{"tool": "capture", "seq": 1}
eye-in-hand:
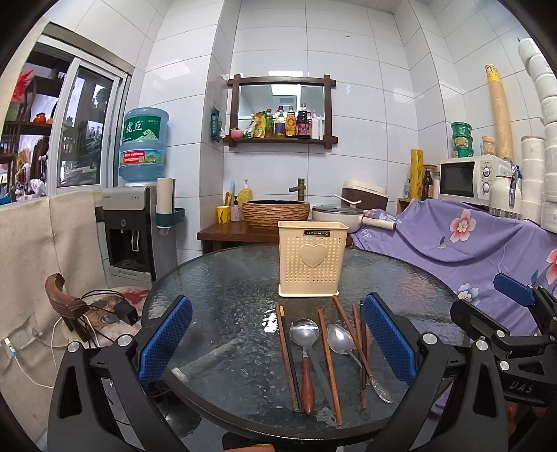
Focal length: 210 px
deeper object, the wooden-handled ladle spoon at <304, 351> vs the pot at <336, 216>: pot
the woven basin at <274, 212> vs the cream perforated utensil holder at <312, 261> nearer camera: cream perforated utensil holder
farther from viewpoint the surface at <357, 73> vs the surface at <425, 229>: surface at <357, 73>
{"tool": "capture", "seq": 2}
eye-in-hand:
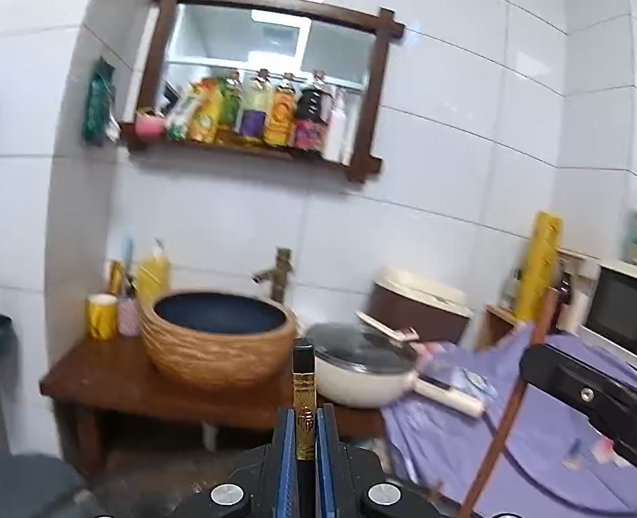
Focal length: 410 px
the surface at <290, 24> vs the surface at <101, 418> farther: surface at <290, 24>
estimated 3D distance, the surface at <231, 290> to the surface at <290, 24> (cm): 85.5
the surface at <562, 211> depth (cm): 125.9
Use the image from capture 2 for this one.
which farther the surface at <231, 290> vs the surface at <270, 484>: surface at <231, 290>
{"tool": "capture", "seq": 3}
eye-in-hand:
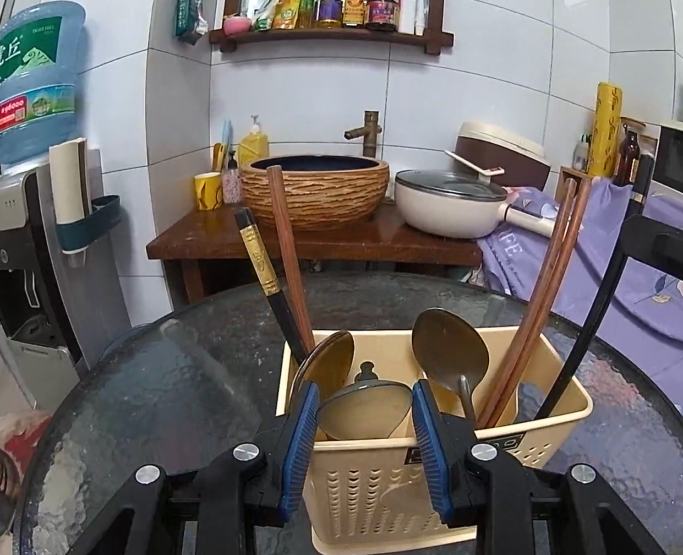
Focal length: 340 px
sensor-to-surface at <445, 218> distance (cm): 71.2
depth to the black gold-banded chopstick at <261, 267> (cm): 14.9
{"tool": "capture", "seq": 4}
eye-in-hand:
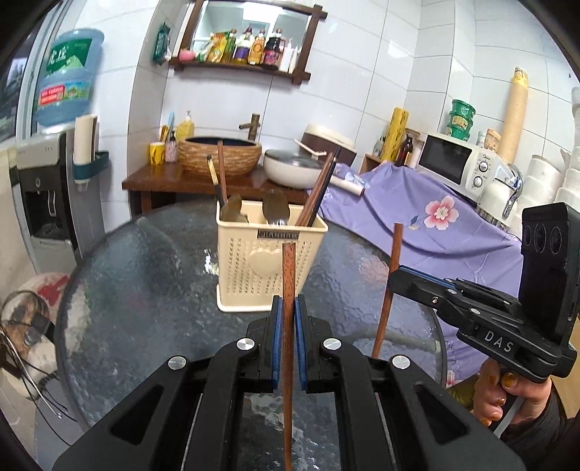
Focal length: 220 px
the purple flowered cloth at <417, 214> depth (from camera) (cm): 85.7
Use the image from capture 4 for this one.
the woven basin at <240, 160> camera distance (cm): 82.9
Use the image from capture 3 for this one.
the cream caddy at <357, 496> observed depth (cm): 13.1
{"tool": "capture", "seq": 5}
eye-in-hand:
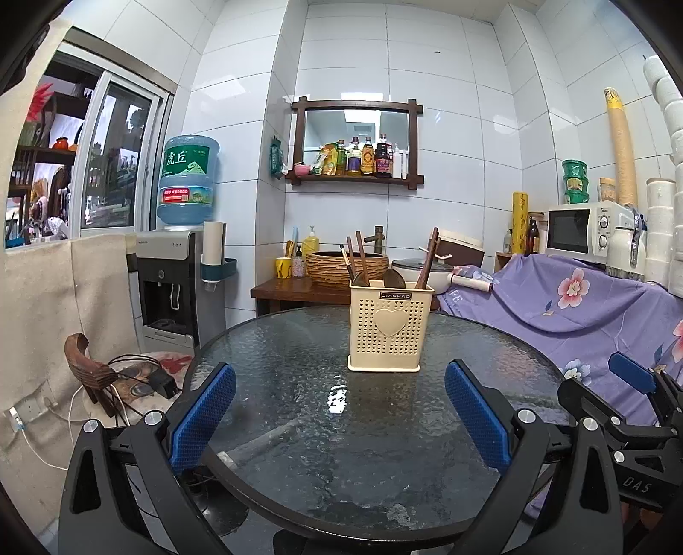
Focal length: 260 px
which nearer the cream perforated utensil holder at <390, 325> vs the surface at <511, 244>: cream perforated utensil holder at <390, 325>
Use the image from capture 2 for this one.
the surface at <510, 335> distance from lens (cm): 123.6
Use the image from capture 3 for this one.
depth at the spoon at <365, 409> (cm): 12.9
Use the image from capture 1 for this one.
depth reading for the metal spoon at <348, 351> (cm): 26.8
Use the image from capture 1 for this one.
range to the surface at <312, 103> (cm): 131.2
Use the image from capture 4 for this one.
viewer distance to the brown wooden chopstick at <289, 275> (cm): 12.4
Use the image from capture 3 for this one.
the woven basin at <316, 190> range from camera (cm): 70.0
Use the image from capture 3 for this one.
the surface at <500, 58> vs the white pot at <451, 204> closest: white pot at <451, 204>
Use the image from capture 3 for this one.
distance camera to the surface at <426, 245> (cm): 72.9
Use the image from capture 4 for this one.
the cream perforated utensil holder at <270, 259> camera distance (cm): 28.9
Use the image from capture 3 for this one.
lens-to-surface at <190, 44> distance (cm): 74.4
